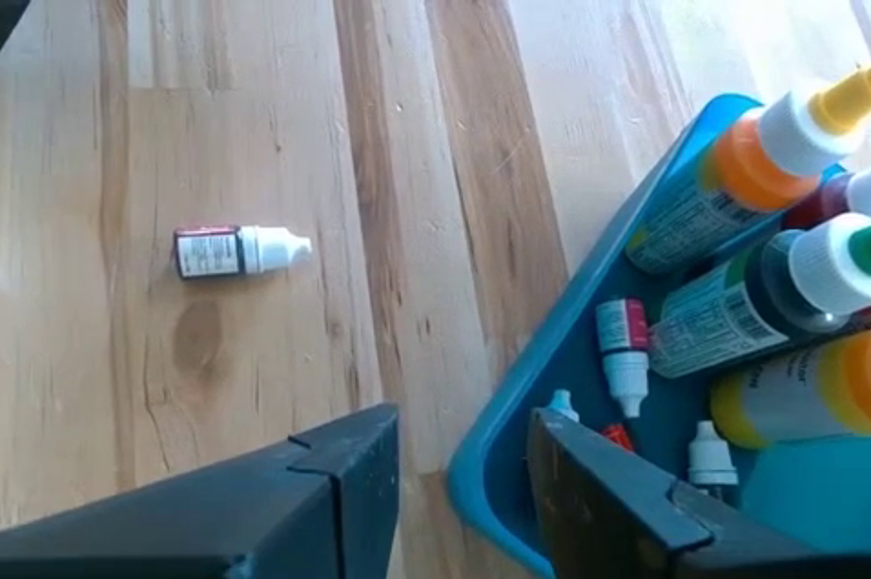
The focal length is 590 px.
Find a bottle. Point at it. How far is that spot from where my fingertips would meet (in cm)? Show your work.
Where the fingertips would meet: at (473, 428), depth ≈ 10.9 cm
Bottle: at (755, 173), depth ≈ 19.4 cm
Ahead = object depth - fingertip depth = 19.4 - 10.9 = 8.5 cm
Right of the fingertips ≈ 10.1 cm
Down from the fingertips ≈ -6.9 cm
Total distance = √(ahead² + right² + down²) = √(8.5² + 10.1² + (-6.9)²) = 14.9 cm
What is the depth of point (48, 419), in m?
0.199
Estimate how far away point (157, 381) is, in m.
0.210
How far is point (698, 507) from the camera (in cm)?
6.7
